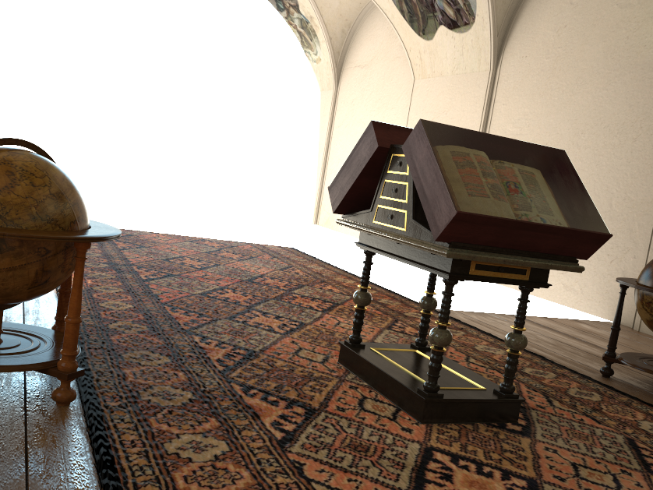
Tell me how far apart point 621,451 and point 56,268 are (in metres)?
3.73

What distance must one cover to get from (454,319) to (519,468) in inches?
180

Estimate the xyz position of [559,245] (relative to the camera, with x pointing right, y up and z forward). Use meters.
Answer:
(1.51, 0.00, 4.46)

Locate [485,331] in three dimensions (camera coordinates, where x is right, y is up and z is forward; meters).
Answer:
(1.85, -1.01, 8.02)

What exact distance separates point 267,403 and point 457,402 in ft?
4.11

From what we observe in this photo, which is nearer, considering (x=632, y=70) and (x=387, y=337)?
(x=387, y=337)

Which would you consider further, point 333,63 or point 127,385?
point 333,63

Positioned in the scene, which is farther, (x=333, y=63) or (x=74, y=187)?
(x=333, y=63)

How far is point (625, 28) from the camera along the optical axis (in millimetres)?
11023

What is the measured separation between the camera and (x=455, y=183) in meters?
4.17

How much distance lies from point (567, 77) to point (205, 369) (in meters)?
9.62

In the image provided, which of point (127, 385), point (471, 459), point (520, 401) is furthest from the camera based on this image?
point (520, 401)

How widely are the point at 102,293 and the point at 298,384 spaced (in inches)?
113

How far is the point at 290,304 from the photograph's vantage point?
7.80m

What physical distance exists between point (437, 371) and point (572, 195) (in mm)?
1501

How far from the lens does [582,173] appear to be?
11543 millimetres

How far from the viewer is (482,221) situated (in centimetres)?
410

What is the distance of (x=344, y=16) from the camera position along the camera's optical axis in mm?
19924

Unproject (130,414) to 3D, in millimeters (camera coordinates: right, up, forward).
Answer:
(-1095, -950, 3887)

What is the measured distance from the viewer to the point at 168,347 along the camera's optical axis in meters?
5.35

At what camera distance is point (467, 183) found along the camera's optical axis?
4216 millimetres

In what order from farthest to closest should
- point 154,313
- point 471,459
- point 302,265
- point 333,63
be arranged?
point 333,63
point 302,265
point 154,313
point 471,459

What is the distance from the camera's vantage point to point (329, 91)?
70.5 ft
